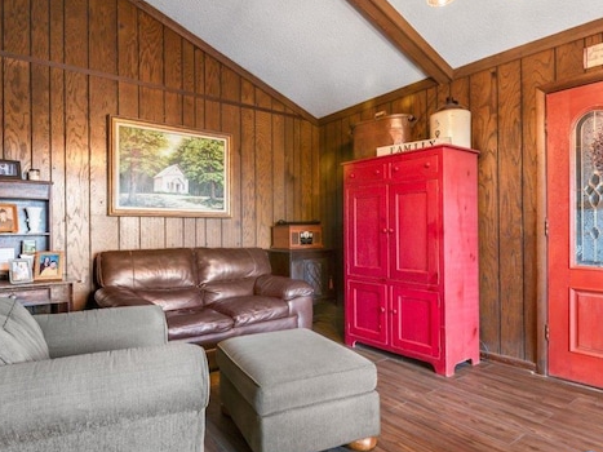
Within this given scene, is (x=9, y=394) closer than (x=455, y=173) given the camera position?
Yes

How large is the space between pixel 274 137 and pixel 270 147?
0.45 ft

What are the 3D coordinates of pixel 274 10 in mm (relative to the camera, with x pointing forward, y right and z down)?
(3349, -238, -1856)

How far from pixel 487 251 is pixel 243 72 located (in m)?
3.06

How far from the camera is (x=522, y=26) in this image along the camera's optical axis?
2804mm

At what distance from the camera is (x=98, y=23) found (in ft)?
11.3

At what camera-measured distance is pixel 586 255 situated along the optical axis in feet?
9.10

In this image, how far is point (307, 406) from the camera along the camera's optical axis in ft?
5.80

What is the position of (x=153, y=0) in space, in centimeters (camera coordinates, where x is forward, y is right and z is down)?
(360, -139, -211)

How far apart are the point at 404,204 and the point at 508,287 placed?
1.03 m

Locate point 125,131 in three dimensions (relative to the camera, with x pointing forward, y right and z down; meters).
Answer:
(3.53, -1.61, -0.87)

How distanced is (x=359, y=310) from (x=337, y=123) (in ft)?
7.55

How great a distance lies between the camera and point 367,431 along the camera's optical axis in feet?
6.27

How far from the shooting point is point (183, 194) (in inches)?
152

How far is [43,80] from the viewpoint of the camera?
317 cm

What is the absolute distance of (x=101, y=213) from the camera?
3.45m

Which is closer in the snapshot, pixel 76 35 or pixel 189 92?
pixel 76 35

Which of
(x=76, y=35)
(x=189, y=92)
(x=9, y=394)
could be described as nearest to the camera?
(x=9, y=394)

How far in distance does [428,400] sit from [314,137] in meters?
3.37

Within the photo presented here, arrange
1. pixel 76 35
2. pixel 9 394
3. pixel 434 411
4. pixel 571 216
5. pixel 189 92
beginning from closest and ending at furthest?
pixel 9 394 < pixel 434 411 < pixel 571 216 < pixel 76 35 < pixel 189 92

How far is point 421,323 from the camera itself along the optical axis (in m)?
3.06

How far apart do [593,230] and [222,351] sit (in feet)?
8.54
